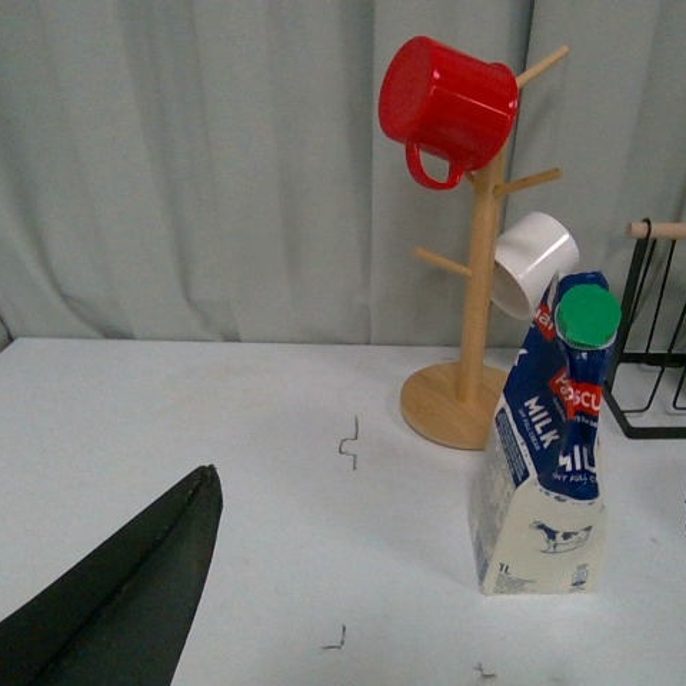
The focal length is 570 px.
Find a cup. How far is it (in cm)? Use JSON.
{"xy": [446, 103], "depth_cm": 35.3}
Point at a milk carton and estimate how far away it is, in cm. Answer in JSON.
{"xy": [539, 518], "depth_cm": 31.8}
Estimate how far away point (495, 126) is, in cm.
36.9
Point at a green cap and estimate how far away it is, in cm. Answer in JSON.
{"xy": [589, 310], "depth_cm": 28.0}
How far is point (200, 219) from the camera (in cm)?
54.7
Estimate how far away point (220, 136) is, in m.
0.485
